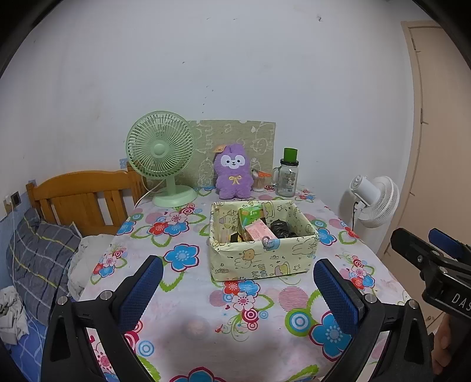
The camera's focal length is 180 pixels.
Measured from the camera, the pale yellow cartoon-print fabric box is 29 centimeters away.
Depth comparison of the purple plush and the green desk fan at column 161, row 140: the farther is the purple plush.
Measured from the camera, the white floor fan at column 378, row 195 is 69 centimeters away.
